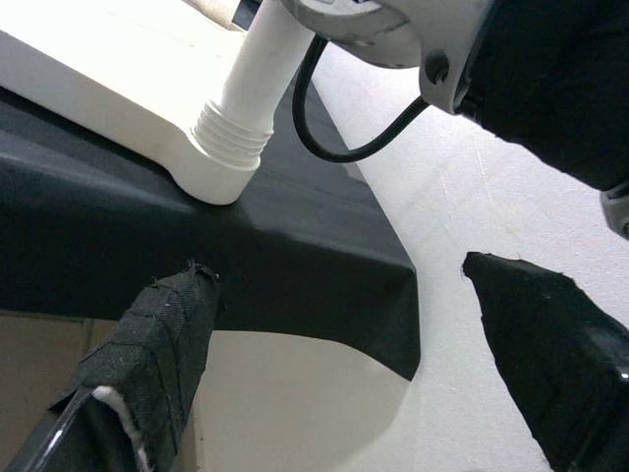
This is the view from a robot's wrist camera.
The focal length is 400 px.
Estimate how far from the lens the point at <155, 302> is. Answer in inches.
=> 3.0 in
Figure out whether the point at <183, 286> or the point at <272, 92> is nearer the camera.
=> The point at <183, 286>
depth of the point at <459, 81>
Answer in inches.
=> 4.3 in
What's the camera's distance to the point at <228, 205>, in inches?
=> 11.0 in
